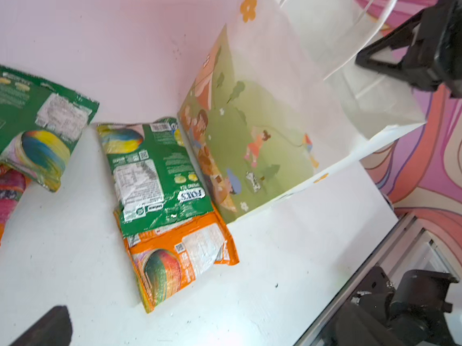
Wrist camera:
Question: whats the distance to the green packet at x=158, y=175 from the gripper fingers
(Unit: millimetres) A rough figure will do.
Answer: 306 millimeters.

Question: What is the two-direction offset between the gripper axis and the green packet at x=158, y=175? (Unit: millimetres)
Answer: 56 millimeters left, 94 millimeters down.

